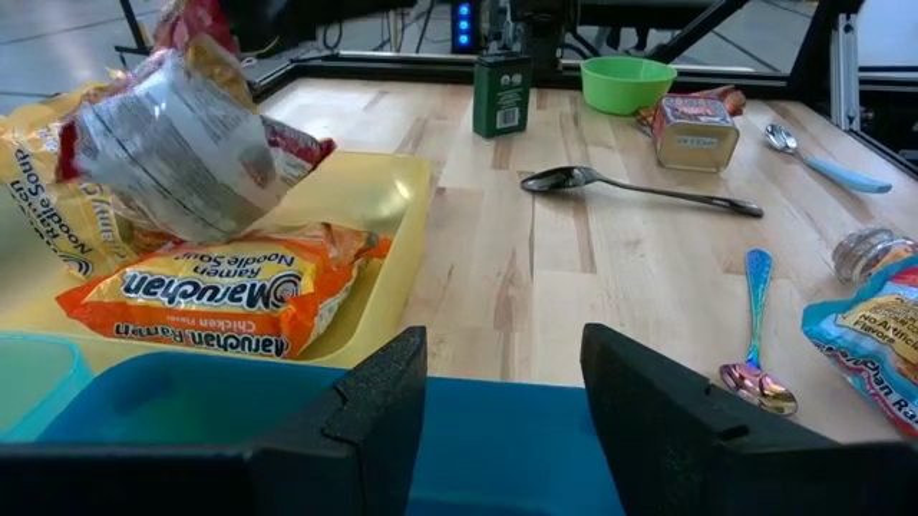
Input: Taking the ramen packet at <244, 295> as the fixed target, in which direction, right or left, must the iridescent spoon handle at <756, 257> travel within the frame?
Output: left
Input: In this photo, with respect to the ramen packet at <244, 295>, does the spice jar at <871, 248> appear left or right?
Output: right
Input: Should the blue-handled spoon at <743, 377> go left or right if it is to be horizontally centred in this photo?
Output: left
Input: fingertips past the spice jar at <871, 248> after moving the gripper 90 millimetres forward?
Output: No
